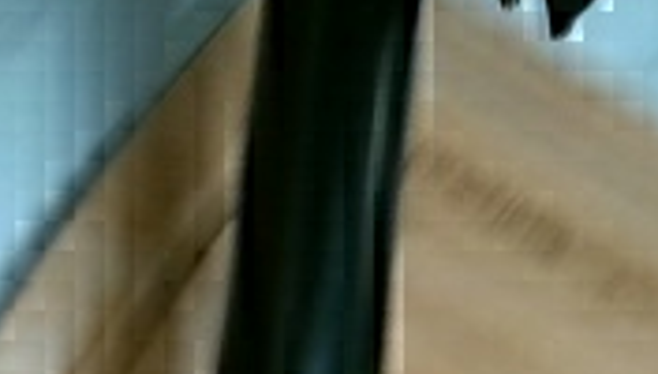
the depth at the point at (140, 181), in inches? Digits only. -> 8.3
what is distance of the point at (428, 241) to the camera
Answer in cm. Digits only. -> 22.7
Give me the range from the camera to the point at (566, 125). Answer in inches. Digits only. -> 9.5
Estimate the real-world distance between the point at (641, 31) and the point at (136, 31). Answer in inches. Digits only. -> 4.7
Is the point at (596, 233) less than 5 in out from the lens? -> no
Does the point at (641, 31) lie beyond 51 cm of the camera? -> no
